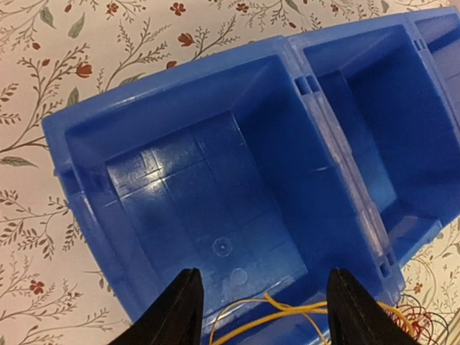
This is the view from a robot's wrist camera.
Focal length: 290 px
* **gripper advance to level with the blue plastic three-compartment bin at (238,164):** 16.7 centimeters
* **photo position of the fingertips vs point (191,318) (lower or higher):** Higher
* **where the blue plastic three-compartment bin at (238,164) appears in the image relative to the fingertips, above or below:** Above
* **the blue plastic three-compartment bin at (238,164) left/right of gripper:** Left
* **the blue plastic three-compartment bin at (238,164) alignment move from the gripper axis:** Left by 2.4 centimeters and down by 5.2 centimeters
